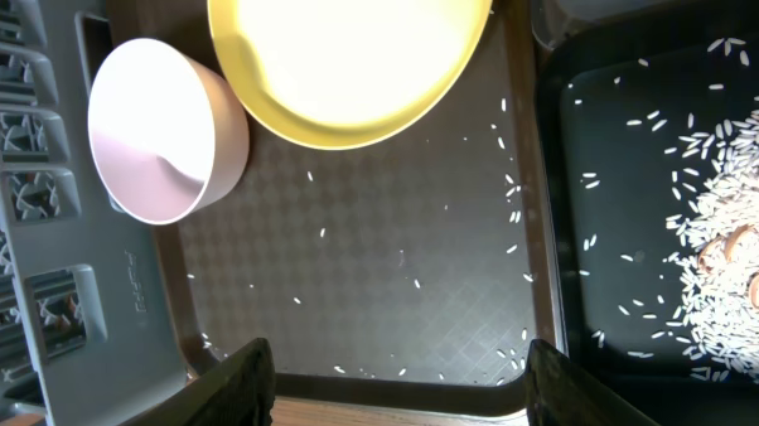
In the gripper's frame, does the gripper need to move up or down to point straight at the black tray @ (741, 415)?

down

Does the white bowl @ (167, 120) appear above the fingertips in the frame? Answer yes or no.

yes

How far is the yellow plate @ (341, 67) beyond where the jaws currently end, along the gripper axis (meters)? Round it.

0.20 meters

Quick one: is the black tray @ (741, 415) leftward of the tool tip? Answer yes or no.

no

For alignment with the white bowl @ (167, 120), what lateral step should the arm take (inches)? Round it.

7 inches to the left

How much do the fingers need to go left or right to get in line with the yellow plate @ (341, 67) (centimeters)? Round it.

3 centimeters to the left

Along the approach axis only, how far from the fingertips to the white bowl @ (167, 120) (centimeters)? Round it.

25 centimeters

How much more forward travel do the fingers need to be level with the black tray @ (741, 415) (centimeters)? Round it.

7 centimeters

